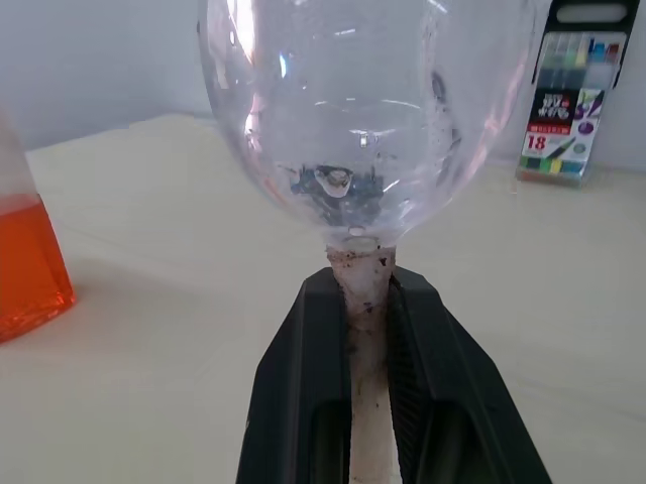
Which is further into the scene, the point at column 374, row 469 or the point at column 18, row 334?
point at column 18, row 334

Do you think the point at column 549, row 115 or the point at column 397, row 435 is closer to the camera?
point at column 397, row 435

I'd like the distance from the camera to the point at column 628, row 23. (Unit: mm) A rough figure will do.
408

Tell me how far into the scene the point at column 430, row 300 sits, measured from the camera. (Unit: mm) A rough figure will do.
76

Estimate the camera's range to the point at column 318, row 289. (Unit: mm) A rough figure will do.
81

Tell me how far it is between the point at column 549, row 115 and the point at column 628, row 23. (Unit: mm) A rough figure will do.
112

